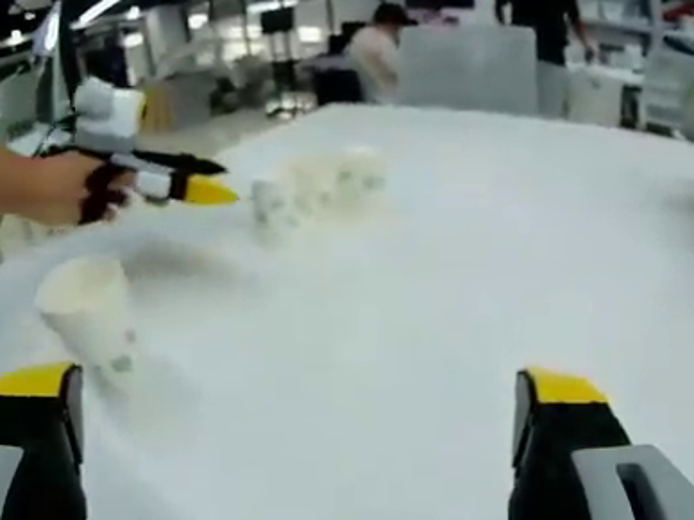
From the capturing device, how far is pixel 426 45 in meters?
1.017

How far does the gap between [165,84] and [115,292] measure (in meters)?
5.352

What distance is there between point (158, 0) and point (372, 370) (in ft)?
20.466

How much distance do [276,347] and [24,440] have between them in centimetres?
24.9

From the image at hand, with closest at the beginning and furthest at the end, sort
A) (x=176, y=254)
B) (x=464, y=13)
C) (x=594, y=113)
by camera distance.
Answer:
(x=176, y=254) < (x=594, y=113) < (x=464, y=13)

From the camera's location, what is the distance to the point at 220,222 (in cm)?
51.0

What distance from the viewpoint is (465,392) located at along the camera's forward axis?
255 mm

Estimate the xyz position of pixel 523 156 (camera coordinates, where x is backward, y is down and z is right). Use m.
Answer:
(-0.655, -0.185, 0.344)

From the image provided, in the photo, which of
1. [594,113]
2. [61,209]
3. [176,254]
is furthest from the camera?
[594,113]

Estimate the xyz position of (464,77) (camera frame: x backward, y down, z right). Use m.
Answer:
(-1.004, -0.527, 0.367)

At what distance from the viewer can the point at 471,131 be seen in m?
0.816

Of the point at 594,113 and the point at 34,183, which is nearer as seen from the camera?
the point at 34,183

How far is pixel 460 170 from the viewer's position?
2.007 feet

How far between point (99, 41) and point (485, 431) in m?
6.490

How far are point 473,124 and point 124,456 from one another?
0.940 meters

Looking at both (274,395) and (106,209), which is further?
(106,209)

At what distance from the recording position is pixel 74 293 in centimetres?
23.0

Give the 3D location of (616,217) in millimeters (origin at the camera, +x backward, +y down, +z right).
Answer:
(-434, -43, 382)

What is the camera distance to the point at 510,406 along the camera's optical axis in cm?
23.8

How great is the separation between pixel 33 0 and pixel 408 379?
20.787 ft

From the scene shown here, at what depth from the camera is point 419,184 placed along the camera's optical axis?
572 millimetres

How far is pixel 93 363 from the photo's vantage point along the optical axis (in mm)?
229

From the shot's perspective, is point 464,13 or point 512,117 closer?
point 512,117
